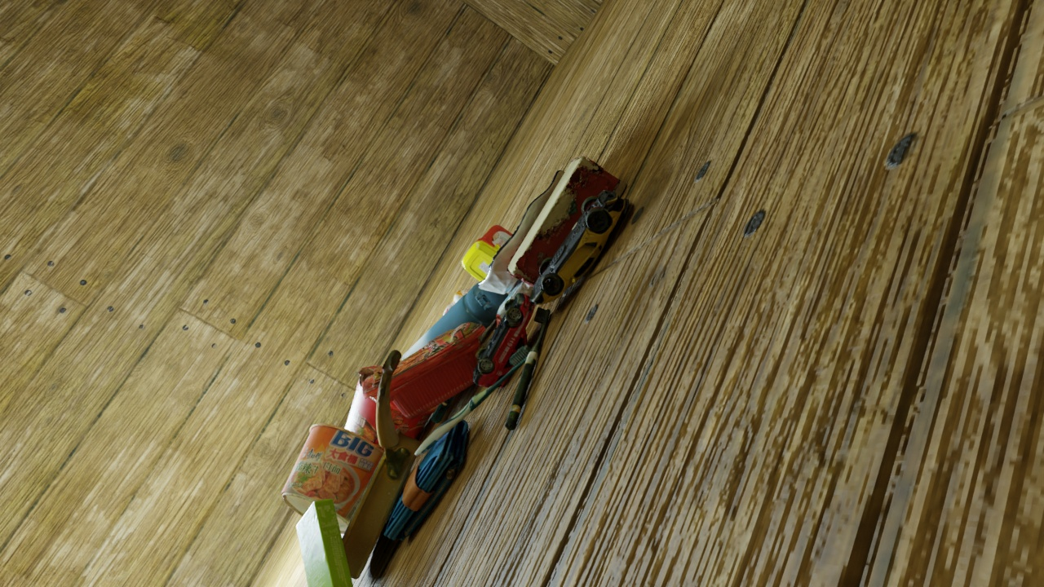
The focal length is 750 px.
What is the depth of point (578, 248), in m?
0.806
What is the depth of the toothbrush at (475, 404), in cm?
84.9
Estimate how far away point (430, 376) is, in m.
1.008
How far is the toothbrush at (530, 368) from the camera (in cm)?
79.6
